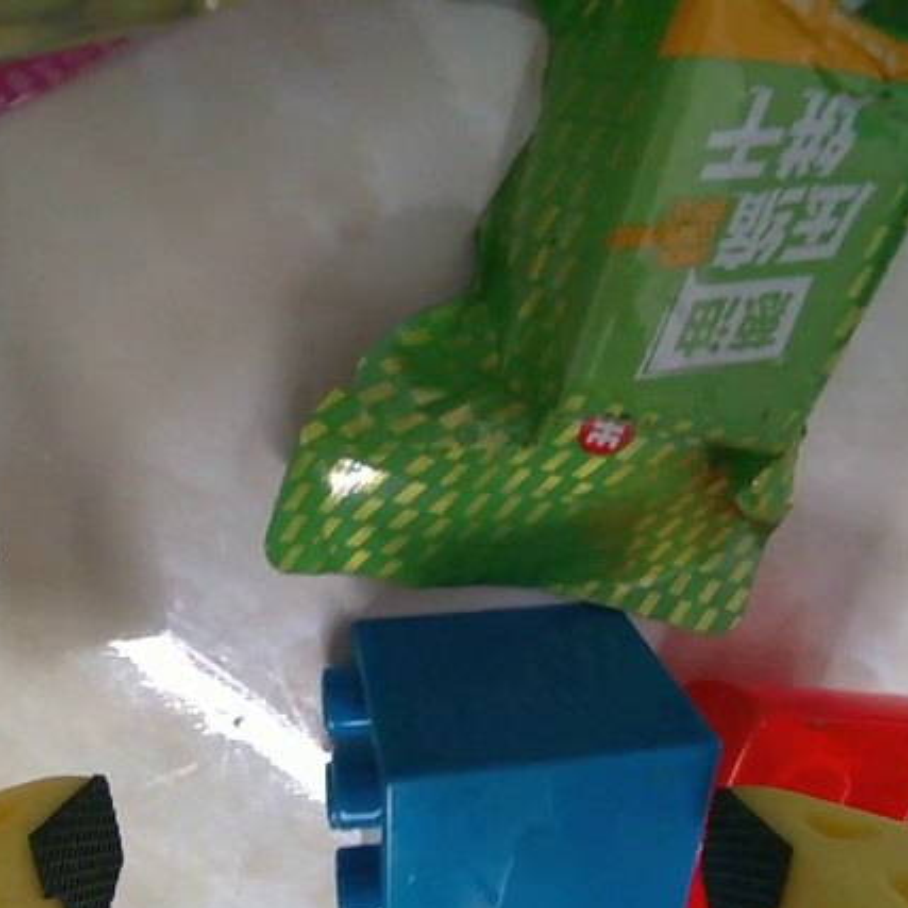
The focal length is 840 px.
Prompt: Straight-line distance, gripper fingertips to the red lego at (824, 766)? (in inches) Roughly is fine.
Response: 2

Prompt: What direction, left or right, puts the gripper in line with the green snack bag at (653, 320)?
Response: right

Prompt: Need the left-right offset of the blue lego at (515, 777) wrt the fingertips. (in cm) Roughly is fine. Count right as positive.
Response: 1

